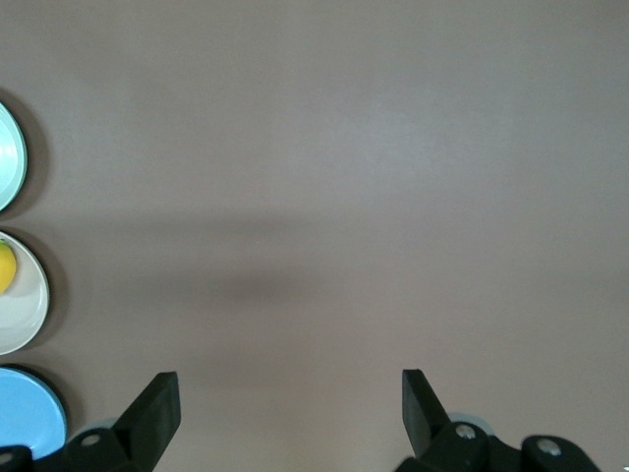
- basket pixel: can't see any basket
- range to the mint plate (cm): 54
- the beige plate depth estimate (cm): 57
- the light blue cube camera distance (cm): light blue cube not visible
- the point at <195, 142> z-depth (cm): 53
